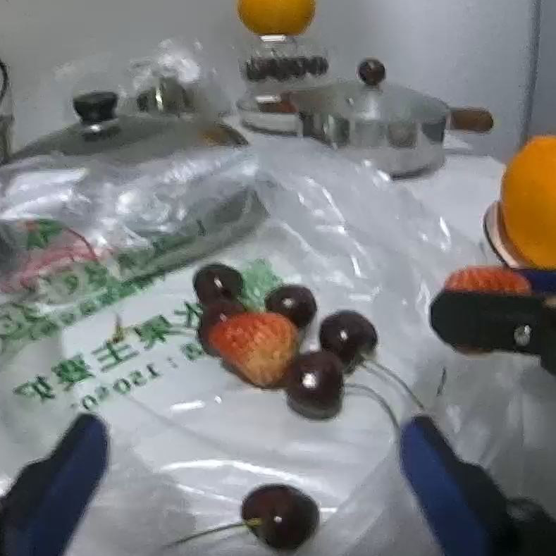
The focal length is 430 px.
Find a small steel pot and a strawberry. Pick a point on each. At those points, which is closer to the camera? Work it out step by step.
Small steel pot: at (396, 127), depth: about 34.6 cm
Strawberry: at (255, 344), depth: about 18.7 cm
Comparison: 18.7 < 34.6
Answer: strawberry
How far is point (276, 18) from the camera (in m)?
0.42
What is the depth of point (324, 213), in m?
0.24
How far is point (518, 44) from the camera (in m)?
0.62
